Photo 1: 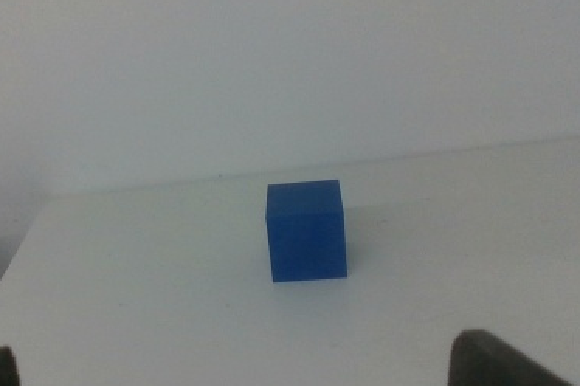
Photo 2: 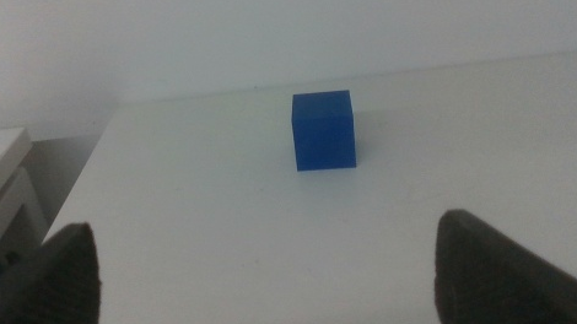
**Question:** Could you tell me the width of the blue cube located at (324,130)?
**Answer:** 0.05 m

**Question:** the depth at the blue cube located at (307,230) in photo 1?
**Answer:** 0.45 m

